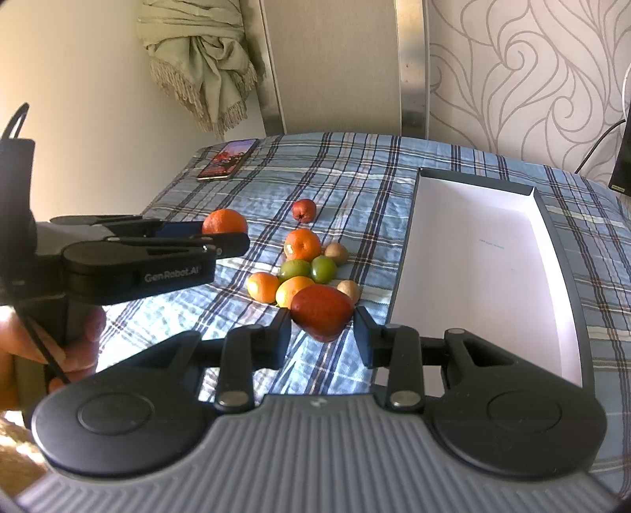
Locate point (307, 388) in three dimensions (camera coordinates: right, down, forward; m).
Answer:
(-0.010, 0.111, 0.207)

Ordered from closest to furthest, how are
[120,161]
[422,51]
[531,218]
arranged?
1. [531,218]
2. [422,51]
3. [120,161]

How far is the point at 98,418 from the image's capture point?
39 mm

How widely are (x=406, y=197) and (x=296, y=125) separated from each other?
15.46 inches

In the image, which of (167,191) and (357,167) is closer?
(357,167)

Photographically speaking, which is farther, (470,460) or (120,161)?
(120,161)

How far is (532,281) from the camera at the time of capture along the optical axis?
0.251 meters

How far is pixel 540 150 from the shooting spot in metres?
0.497

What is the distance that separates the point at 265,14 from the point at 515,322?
2.307 ft

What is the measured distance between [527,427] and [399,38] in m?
0.594

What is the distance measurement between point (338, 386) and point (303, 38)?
625mm

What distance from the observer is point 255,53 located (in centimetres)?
55.6

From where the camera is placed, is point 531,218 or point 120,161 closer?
point 531,218

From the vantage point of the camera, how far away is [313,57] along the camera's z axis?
0.534m

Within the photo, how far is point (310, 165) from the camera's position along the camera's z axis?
1.608 feet

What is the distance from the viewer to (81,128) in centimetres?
38.7

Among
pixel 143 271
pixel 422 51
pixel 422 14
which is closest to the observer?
pixel 143 271

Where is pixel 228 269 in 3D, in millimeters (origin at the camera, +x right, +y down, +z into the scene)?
(-106, 30, 327)

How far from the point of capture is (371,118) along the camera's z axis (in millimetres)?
584

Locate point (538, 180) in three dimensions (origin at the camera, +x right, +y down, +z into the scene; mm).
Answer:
(368, -107, 387)

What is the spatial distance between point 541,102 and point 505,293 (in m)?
0.482

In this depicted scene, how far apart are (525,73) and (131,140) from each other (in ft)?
2.726

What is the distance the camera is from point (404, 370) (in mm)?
68
